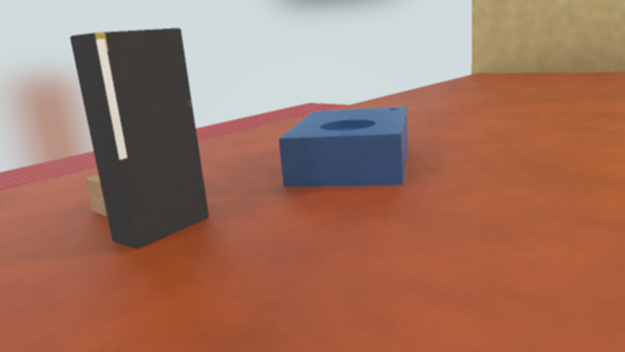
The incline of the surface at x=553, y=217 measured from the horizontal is 0°.
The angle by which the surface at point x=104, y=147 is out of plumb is 0°.
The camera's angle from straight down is 74°.
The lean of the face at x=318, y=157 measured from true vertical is 0°.
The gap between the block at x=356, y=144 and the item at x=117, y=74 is 66 millimeters.
